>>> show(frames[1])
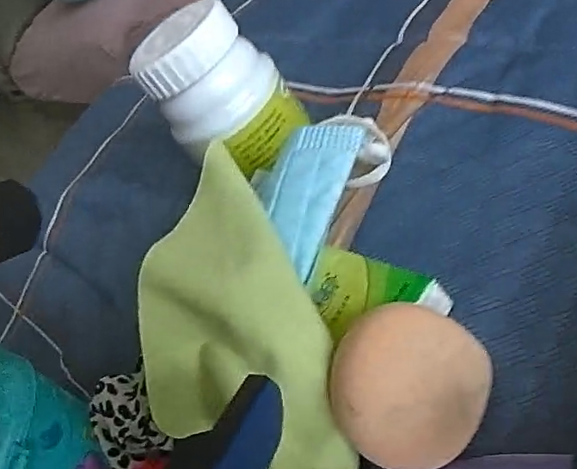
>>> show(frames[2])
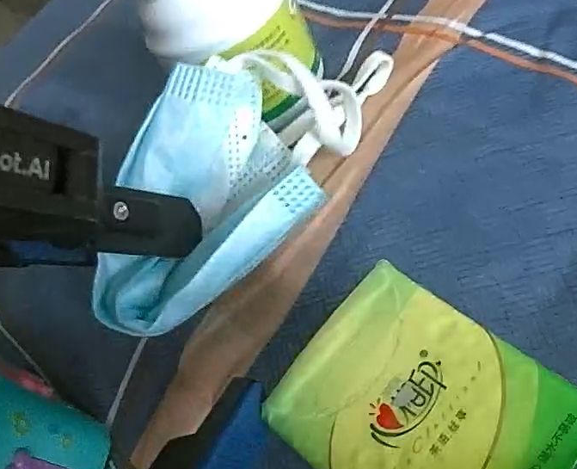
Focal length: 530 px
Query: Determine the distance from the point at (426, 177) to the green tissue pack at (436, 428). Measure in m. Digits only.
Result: 0.099
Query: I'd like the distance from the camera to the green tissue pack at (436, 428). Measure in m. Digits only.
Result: 0.092
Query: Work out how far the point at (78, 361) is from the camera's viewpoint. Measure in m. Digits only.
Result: 0.193
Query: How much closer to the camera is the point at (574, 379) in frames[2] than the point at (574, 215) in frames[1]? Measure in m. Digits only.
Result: 0.046
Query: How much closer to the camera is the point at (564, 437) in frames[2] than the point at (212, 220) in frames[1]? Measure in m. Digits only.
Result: 0.092
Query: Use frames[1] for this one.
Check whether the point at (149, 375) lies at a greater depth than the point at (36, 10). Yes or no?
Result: No
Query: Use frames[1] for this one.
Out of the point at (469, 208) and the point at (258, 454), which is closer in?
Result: point at (258, 454)
